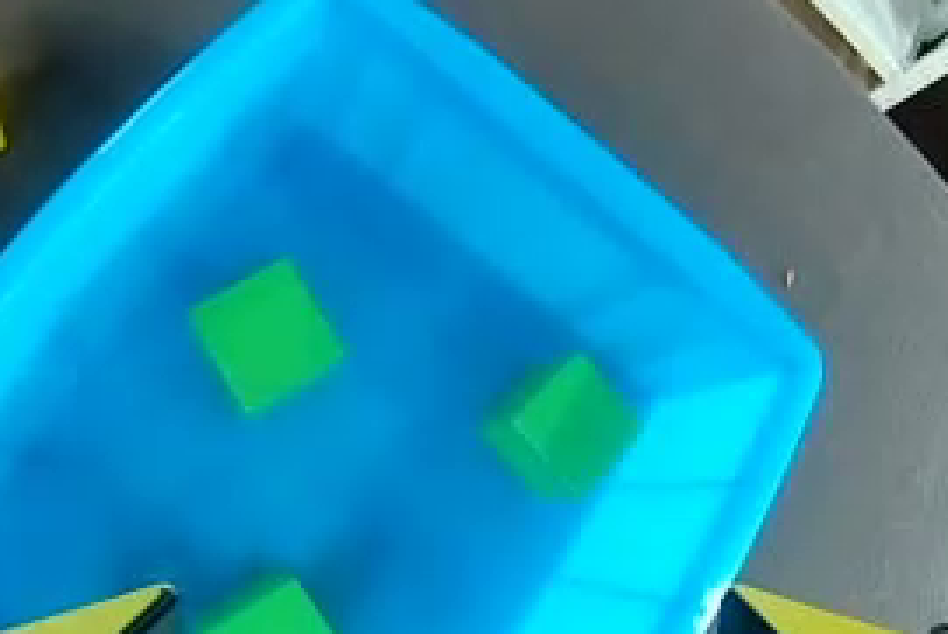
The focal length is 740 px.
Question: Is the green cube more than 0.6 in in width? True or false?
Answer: True.

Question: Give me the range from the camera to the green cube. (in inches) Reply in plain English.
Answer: About 6.8 in.

